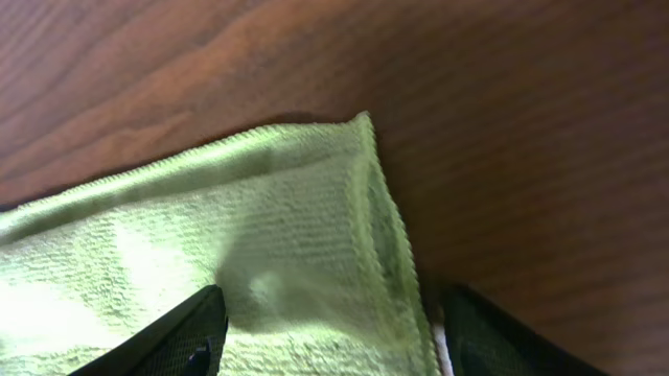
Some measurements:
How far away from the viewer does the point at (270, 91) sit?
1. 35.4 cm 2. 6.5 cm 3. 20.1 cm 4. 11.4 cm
4
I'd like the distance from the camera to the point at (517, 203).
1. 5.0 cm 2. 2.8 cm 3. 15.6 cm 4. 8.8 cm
4
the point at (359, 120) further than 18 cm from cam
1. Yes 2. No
2
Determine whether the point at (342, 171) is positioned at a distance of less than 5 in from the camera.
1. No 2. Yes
2
